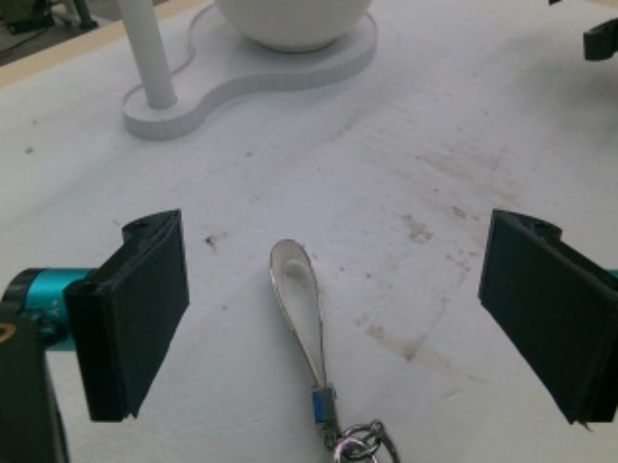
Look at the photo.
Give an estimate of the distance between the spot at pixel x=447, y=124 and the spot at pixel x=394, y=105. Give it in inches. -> 1.7 inches
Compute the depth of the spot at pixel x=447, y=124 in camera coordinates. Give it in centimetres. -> 30.9 centimetres from the camera.
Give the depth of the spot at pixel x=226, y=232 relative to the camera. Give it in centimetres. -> 23.5 centimetres or so.
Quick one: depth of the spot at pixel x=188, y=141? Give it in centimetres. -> It's about 28.7 centimetres away.
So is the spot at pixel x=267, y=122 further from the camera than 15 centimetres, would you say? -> Yep.
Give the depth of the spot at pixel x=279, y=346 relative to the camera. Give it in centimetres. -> Its depth is about 19.2 centimetres.
